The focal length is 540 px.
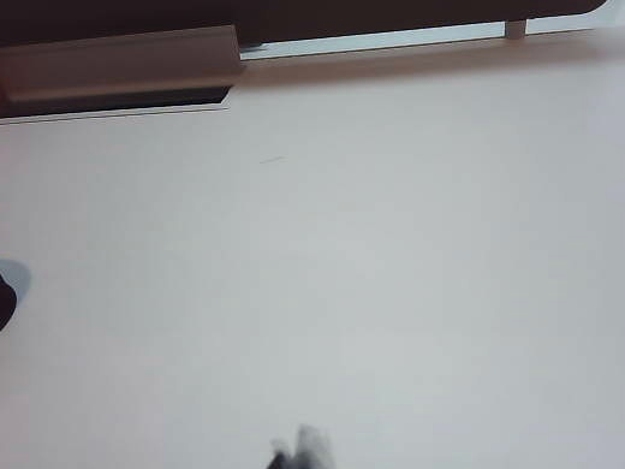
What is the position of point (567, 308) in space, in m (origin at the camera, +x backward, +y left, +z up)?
(-0.278, -0.133, -0.039)

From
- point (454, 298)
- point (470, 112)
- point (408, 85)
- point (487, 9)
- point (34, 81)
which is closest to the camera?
point (454, 298)

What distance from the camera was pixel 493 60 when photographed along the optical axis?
0.592m

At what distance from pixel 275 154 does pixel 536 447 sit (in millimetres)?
330

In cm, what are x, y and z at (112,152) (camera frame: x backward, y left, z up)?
(-53.5, 18.9, 7.8)

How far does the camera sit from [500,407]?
236 millimetres

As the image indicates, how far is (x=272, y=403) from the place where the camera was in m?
0.257

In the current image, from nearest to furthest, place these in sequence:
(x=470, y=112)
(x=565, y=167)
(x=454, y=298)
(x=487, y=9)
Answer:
(x=454, y=298) → (x=565, y=167) → (x=470, y=112) → (x=487, y=9)

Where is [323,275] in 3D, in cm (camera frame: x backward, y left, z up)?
(-33.1, -0.7, -2.5)

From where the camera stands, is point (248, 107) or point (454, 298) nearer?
point (454, 298)

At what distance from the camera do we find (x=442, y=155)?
433 mm

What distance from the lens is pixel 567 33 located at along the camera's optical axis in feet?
2.061

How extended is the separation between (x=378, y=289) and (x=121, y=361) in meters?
0.145

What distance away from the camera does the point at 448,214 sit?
0.364 meters

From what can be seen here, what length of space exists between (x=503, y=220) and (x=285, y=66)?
41.5 cm

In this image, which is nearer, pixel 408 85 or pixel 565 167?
pixel 565 167

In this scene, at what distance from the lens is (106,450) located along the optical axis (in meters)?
0.251

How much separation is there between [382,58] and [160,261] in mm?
407

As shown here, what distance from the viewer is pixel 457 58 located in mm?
616

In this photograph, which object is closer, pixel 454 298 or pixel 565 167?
pixel 454 298

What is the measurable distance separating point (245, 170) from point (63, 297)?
17.7 centimetres

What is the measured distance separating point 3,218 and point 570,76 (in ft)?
1.711

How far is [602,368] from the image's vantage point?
244 millimetres
